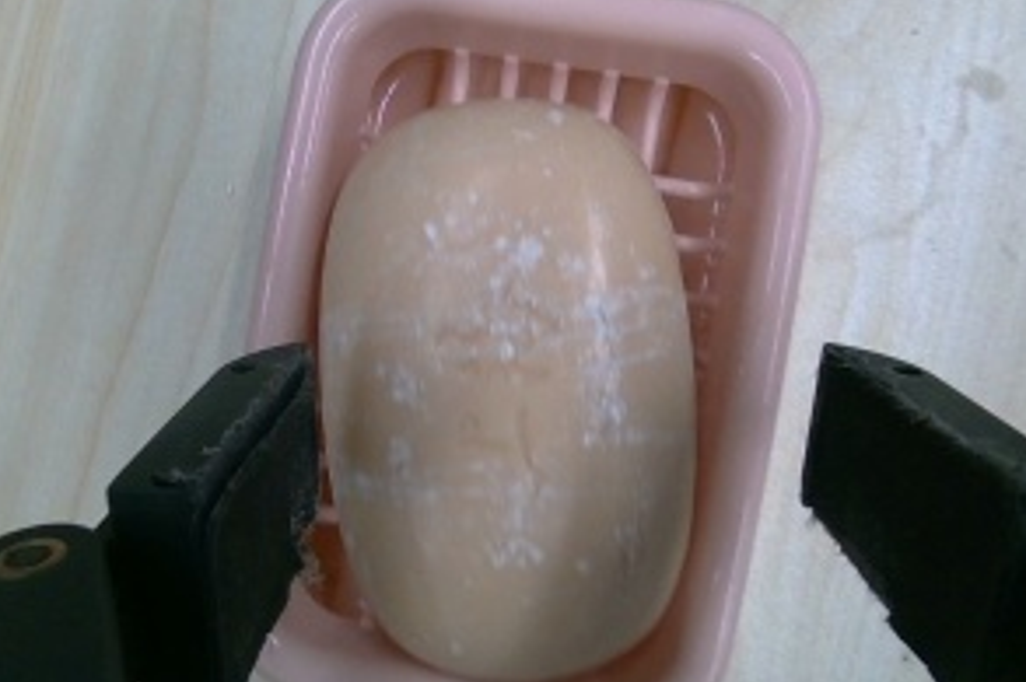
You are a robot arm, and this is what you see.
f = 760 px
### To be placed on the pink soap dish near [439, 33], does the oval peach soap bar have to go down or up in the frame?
up

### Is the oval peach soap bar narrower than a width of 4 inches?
yes

